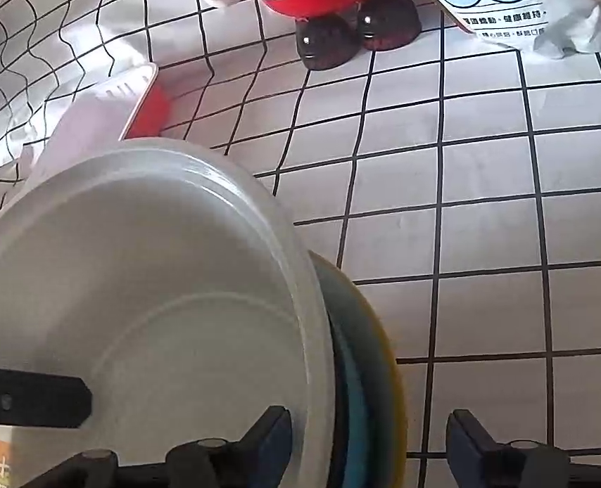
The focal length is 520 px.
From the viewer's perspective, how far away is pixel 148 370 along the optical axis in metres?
0.165

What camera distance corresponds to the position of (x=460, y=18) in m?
0.274

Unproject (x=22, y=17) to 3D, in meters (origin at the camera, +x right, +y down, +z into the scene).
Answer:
(-0.287, -0.233, 0.449)

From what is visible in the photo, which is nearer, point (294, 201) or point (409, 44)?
point (294, 201)

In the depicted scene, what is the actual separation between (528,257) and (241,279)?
0.124m

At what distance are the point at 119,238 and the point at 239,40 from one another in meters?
0.295

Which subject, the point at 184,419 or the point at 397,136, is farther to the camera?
the point at 397,136

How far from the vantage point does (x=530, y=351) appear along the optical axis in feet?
0.607

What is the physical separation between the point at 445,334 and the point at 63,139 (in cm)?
36.7

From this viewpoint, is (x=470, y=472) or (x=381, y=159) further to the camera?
(x=381, y=159)

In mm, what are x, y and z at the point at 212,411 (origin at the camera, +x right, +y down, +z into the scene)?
(-28, 50, 155)

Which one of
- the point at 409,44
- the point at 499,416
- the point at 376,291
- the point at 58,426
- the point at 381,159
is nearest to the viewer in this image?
the point at 58,426

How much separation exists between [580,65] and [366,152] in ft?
0.438

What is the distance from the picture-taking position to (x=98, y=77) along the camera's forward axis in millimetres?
436

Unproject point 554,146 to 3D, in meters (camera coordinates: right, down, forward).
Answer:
(0.121, -0.050, 0.233)

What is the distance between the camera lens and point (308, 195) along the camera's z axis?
286 millimetres

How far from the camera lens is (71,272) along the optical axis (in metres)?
0.153

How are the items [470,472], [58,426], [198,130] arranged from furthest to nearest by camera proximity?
[198,130]
[58,426]
[470,472]

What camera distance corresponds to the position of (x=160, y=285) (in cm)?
16.3

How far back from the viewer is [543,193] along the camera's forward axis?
8.71 inches

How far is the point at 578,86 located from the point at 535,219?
94 mm

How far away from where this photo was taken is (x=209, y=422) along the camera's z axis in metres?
0.154

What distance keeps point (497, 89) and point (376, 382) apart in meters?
0.206
